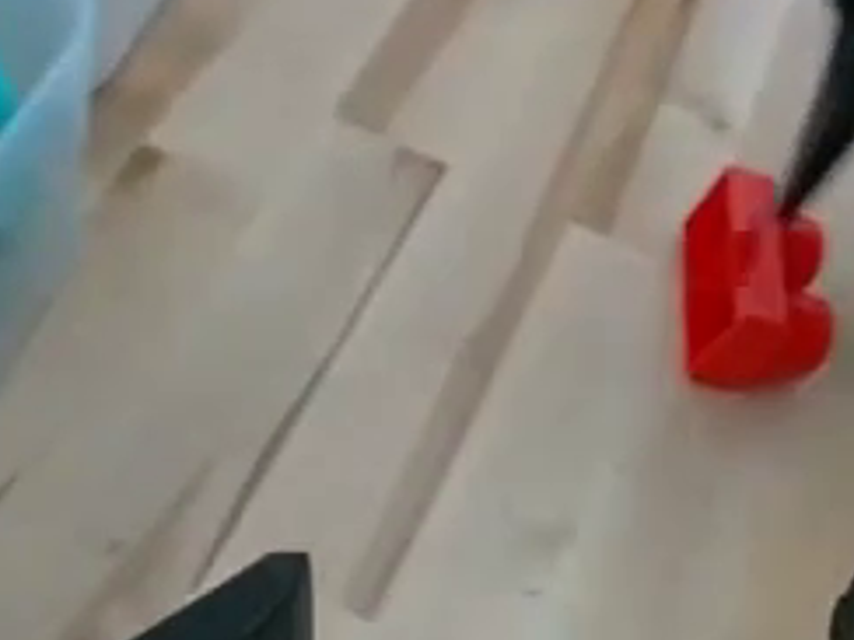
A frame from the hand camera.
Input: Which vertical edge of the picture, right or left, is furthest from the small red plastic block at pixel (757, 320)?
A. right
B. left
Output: B
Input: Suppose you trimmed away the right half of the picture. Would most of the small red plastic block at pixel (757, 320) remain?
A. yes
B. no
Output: B
